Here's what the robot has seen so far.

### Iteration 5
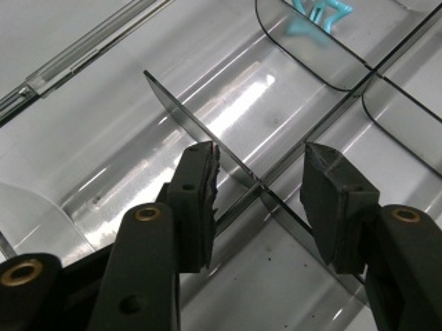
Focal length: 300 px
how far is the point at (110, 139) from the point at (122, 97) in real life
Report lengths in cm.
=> Between the point at (122, 97) and the point at (110, 139), the distance is 2.1 cm.
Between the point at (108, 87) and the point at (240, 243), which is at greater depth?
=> Between the point at (108, 87) and the point at (240, 243), the one lying at greater depth is the point at (108, 87).

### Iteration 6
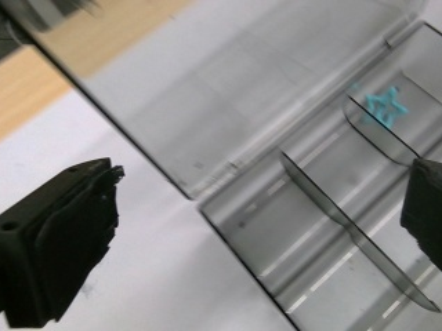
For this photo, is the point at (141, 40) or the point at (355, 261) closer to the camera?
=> In the comparison between the point at (141, 40) and the point at (355, 261), the closer to the camera is the point at (355, 261).
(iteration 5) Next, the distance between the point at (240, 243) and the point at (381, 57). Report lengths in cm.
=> From the point at (240, 243) to the point at (381, 57) it is 10.6 cm.
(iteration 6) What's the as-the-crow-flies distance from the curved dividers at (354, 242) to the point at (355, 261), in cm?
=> From the curved dividers at (354, 242) to the point at (355, 261) it is 1.2 cm.

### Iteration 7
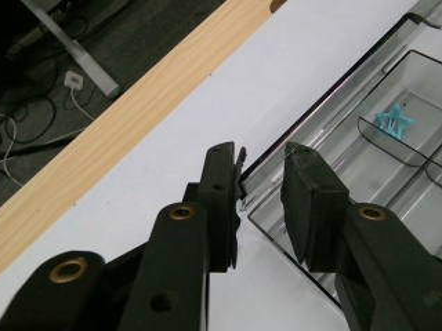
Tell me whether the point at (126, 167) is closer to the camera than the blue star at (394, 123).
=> No.
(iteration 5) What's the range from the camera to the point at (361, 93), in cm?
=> Looking through the camera, the point at (361, 93) is about 11.7 cm away.
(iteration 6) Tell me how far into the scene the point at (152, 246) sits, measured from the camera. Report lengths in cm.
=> In camera coordinates, the point at (152, 246) has a depth of 20.2 cm.
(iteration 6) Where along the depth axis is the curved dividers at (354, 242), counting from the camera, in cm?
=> From the lens, the curved dividers at (354, 242) are about 18.3 cm away.
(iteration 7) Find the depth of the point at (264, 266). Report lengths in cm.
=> The camera sees the point at (264, 266) at a depth of 23.2 cm.
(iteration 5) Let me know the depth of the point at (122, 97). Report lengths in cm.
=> Judging by eye, the point at (122, 97) is 13.8 cm from the camera.
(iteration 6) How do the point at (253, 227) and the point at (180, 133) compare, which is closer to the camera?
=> Checking the point at (253, 227) against the point at (180, 133), the one with less depth is the point at (253, 227).
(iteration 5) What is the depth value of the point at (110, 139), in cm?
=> The scene depth at the point at (110, 139) is 13.1 cm.
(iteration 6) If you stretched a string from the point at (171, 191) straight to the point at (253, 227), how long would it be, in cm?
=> Between the point at (171, 191) and the point at (253, 227), the distance is 6.2 cm.
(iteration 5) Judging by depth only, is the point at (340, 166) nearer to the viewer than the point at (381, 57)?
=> Yes.
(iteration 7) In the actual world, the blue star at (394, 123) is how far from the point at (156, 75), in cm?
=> A straight line from the blue star at (394, 123) to the point at (156, 75) would be 28.3 cm long.
